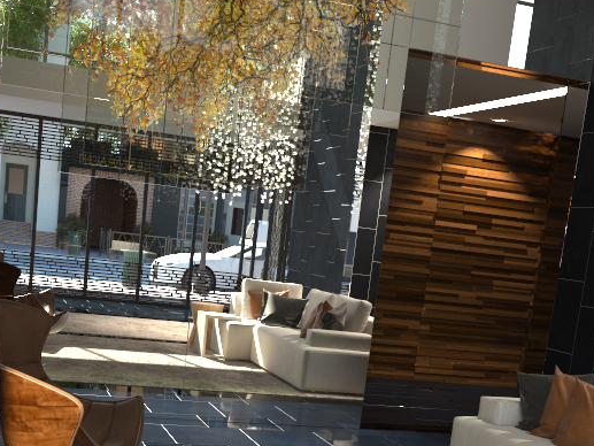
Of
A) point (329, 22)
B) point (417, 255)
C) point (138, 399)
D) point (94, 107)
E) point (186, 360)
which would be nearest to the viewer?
point (138, 399)

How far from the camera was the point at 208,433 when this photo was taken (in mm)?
6641

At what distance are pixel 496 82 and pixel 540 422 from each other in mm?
3639

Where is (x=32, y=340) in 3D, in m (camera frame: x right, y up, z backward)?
(-1.30, -0.58, -4.87)

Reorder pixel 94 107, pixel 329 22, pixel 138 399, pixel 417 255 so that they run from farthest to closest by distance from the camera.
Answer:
pixel 417 255
pixel 329 22
pixel 94 107
pixel 138 399

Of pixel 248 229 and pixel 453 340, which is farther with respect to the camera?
pixel 453 340

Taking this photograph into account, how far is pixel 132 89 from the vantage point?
19.7 ft

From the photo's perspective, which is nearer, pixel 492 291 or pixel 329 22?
pixel 329 22

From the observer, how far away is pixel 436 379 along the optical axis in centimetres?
1087

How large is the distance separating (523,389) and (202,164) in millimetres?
2329

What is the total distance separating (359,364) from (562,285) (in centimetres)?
177

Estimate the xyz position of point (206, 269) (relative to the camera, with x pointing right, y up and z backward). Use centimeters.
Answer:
(-64, -33, -708)

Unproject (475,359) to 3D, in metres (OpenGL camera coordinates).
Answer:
(1.99, -1.51, -10.99)

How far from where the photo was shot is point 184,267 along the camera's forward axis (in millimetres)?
7035

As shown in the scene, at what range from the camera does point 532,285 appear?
11187 millimetres

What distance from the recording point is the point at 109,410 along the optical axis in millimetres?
4818

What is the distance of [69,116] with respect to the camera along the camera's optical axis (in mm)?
6789

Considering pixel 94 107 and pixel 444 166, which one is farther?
pixel 444 166

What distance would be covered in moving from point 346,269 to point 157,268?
1399 mm

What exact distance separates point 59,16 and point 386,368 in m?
5.97

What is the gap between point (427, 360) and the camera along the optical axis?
10841 mm

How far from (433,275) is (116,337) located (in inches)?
188

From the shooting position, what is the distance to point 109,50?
5.96 m
